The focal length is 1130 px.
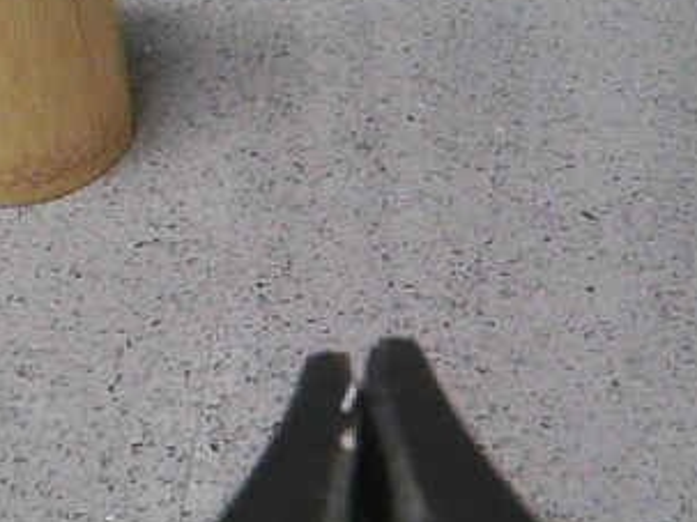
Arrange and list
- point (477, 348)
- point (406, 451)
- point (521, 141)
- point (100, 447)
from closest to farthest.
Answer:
point (406, 451), point (100, 447), point (477, 348), point (521, 141)

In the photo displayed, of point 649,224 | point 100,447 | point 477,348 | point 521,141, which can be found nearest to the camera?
point 100,447

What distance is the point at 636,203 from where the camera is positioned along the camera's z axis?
397 millimetres

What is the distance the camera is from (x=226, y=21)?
0.466 meters

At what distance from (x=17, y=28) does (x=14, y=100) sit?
0.091 ft

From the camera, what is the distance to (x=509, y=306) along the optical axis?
14.41 inches

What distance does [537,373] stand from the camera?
0.349 m

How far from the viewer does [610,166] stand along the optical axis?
1.343 feet

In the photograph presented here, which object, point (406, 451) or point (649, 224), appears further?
point (649, 224)

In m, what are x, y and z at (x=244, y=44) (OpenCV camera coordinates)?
(-0.042, -0.088, 0.456)

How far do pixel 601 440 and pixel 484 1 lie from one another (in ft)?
0.711

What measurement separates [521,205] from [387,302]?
0.065 meters

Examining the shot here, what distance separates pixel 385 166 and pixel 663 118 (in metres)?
0.110

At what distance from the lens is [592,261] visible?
0.379m

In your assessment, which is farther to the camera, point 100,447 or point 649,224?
point 649,224

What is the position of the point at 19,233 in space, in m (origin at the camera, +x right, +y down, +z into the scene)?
(-0.111, -0.010, 0.385)

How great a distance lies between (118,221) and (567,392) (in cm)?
15.9

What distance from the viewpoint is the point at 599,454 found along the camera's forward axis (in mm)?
332

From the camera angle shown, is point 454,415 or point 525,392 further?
point 525,392

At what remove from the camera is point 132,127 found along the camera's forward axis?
0.413 m

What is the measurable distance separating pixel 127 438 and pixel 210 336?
41 mm

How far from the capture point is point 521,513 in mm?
84

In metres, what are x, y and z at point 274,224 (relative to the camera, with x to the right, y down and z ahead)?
(-0.025, -0.013, 0.389)
